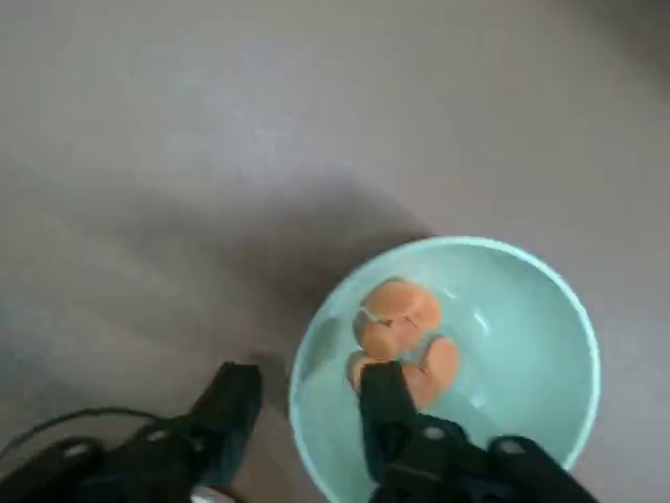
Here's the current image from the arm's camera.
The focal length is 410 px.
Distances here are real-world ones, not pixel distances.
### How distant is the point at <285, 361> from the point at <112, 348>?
8.0 centimetres.

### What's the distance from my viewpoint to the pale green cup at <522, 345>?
18.0 centimetres.

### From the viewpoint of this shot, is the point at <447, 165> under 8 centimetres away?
Nope.

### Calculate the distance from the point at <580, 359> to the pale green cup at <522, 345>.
2.5 centimetres.

